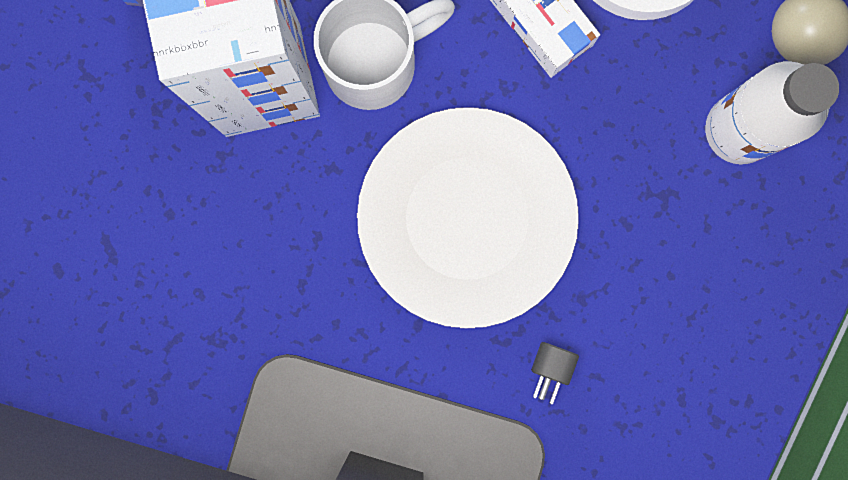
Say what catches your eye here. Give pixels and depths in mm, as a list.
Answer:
- plug (553, 368): 835 mm
- mug (373, 47): 874 mm

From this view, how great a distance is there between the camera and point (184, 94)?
0.703 meters

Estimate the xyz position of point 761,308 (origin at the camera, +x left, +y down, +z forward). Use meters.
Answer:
(-0.249, 0.051, 0.867)

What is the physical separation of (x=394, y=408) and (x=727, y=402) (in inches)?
9.62

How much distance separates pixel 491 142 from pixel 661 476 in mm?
274

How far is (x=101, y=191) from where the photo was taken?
0.872 m

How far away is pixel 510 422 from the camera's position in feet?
2.796

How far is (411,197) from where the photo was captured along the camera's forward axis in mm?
868

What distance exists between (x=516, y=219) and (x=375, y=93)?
0.472 ft

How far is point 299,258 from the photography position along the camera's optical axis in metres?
0.869

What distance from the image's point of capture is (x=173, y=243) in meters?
0.870

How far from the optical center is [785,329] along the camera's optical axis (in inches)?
34.09

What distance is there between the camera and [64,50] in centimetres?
87.8

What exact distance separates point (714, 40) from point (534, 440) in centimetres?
32.6

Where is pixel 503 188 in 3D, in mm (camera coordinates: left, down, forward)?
(-59, -38, 868)
